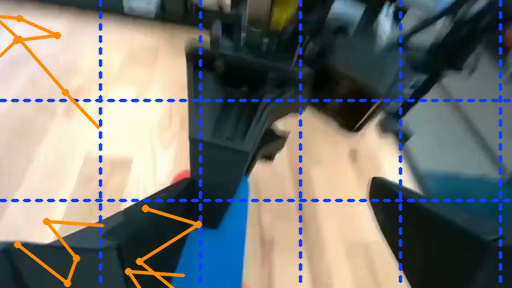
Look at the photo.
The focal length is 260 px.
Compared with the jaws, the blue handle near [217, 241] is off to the left.
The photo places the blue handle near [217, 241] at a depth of 112 mm.
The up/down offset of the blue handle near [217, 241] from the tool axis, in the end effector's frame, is 21 mm down.
